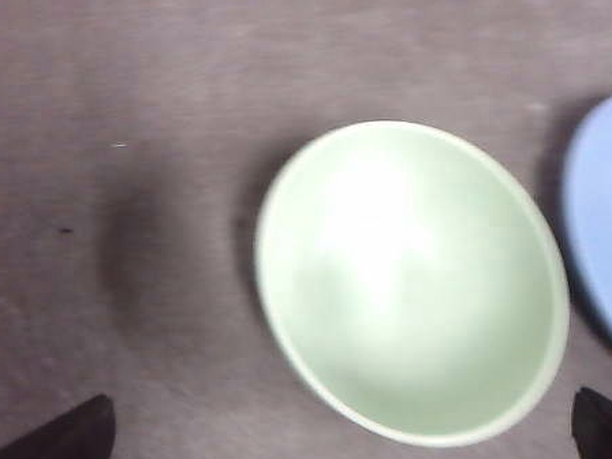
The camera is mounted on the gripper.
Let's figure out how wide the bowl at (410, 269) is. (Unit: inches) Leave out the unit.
5.5

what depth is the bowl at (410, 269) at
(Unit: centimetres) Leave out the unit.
31.0

